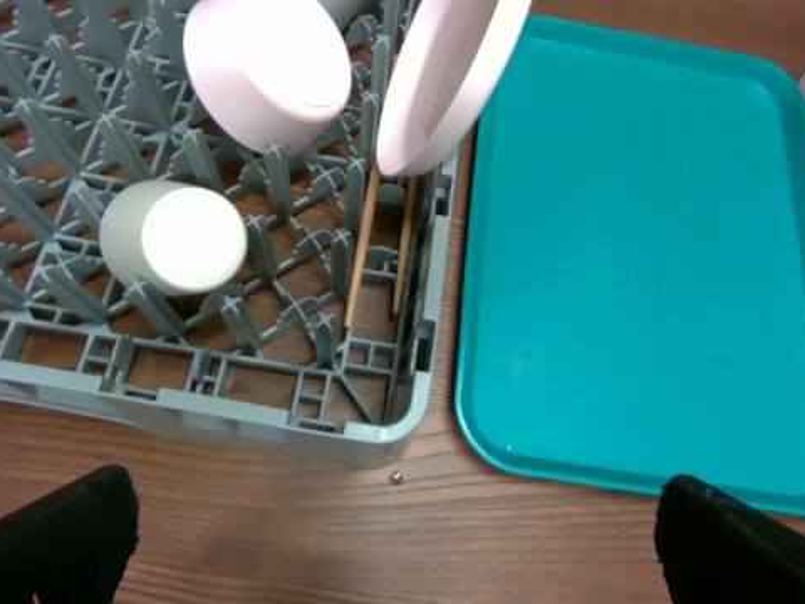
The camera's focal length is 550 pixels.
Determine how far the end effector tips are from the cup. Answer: About 23.8 cm
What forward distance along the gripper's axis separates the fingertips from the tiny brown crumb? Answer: About 20.6 cm
